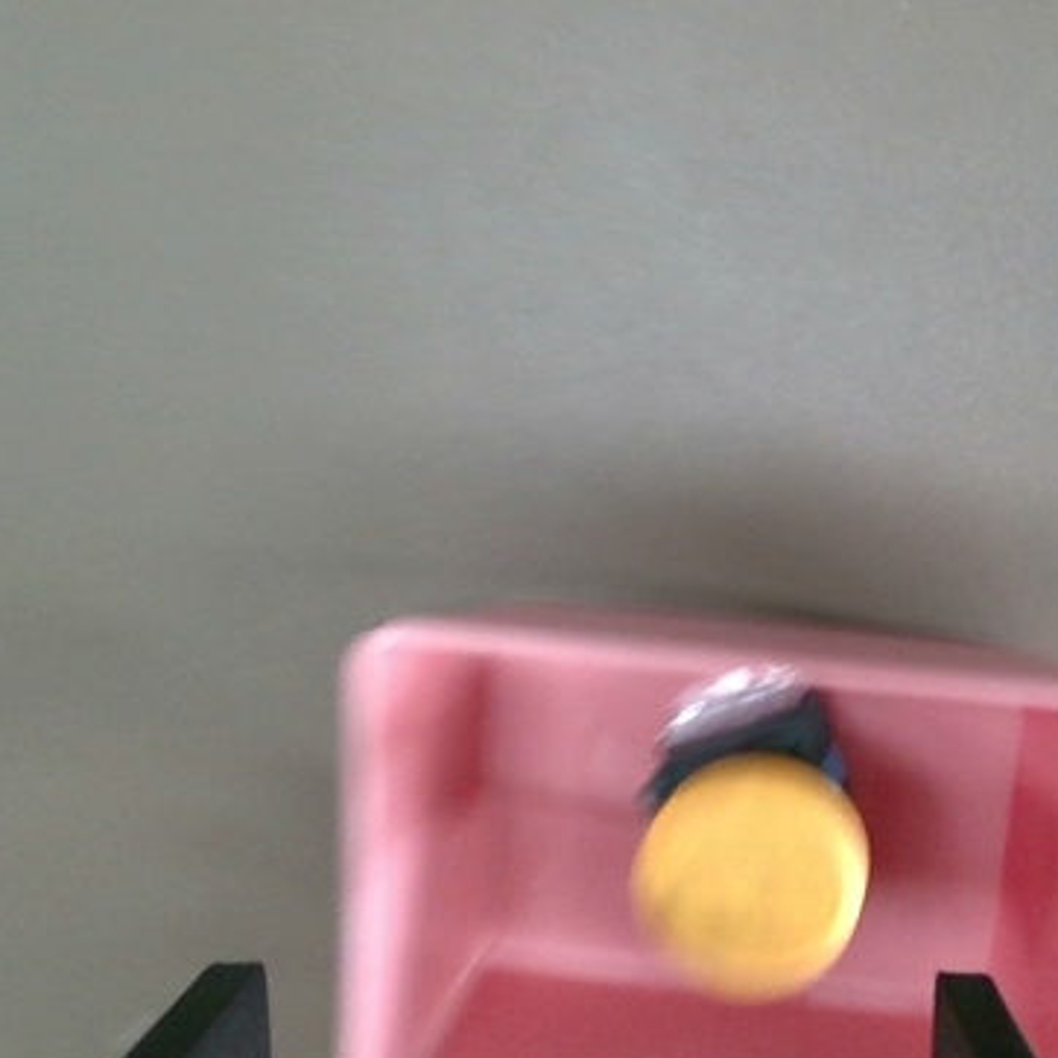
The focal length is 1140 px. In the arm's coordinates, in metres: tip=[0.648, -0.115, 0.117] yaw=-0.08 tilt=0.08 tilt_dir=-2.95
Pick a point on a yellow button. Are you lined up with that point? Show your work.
Yellow button: pixel (752, 854)
Spot straight below the gripper: (636, 904)
Gap right in the picture ~ 0.020 m
Gap up in the picture ~ 0.010 m
Picture right, in the arm's axes = (cos(yaw), sin(yaw)) = (cos(-0.08), sin(-0.08)) = (0.997, -0.080)
Picture up, in the arm's axes = (-sin(yaw), cos(yaw)) = (0.080, 0.997)
Move = gap right * picture right + gap up * picture up = 0.020 * (0.997, -0.080) + 0.010 * (0.080, 0.997) = (0.021, 0.008) m
Goal = tip + move = (0.648, -0.115) + (0.021, 0.008) = (0.669, -0.107) m
Distance to move = sqrt(0.021**2 + 0.008**2) = 0.022 m
Lined up (within 0.02 m)? 0.022 >= 0.02, so no
